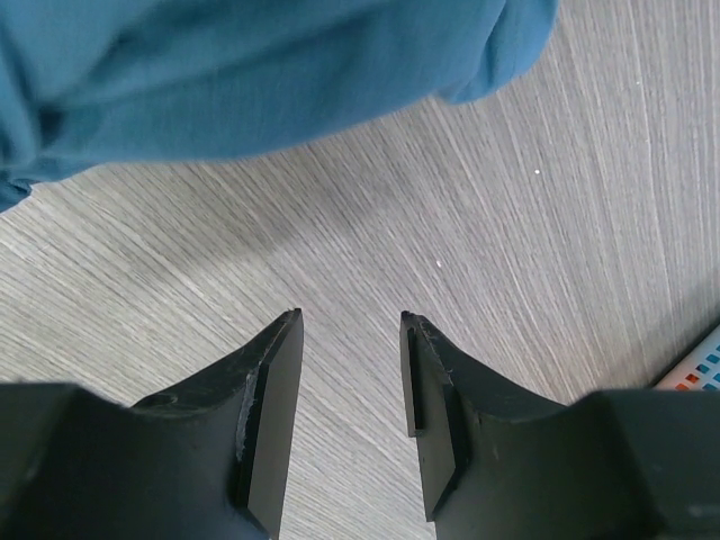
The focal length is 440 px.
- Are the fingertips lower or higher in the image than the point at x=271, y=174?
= lower
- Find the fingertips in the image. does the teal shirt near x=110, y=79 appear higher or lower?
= higher
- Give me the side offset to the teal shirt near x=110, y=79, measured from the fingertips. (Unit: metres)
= left: 0.07
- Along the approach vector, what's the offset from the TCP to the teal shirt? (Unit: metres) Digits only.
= 0.04
